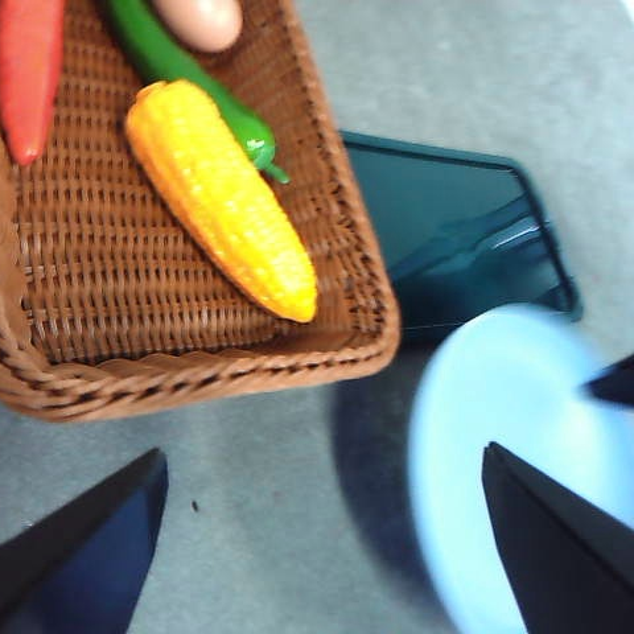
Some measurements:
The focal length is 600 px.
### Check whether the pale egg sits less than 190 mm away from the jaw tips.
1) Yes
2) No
2

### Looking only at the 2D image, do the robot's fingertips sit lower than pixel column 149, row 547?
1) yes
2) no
2

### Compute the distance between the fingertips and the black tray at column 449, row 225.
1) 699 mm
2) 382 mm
2

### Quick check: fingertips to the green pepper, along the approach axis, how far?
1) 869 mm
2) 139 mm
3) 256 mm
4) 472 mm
3

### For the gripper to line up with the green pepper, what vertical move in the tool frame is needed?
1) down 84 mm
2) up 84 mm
2

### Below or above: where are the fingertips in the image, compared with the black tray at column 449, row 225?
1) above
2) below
2

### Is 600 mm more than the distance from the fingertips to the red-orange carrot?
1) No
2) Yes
2

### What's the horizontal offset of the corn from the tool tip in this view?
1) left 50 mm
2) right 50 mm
1

